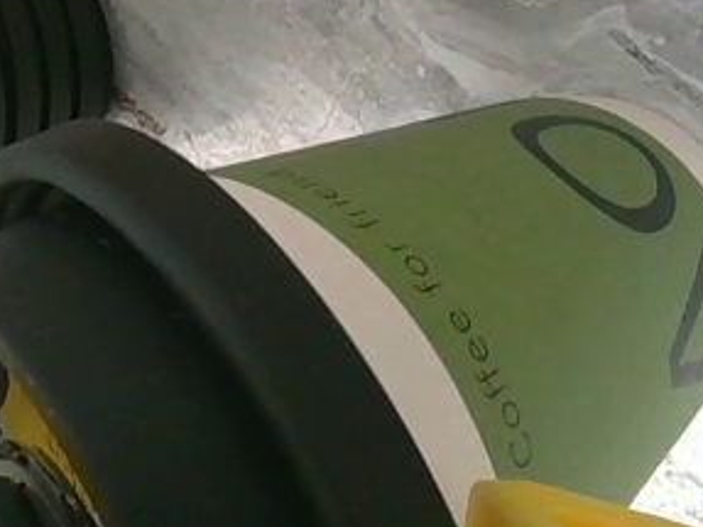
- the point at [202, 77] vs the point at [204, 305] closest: point at [204, 305]
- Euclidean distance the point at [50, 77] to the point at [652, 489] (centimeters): 18.1
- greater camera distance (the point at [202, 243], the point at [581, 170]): point at [581, 170]
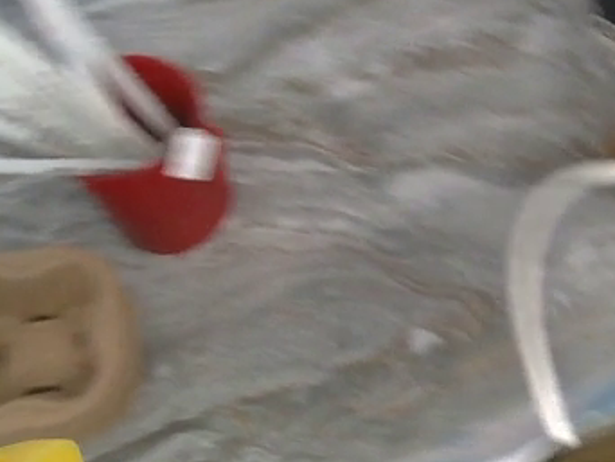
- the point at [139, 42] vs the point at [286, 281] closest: point at [286, 281]
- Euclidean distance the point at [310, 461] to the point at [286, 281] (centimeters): 12.6
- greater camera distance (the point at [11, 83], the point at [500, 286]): point at [500, 286]
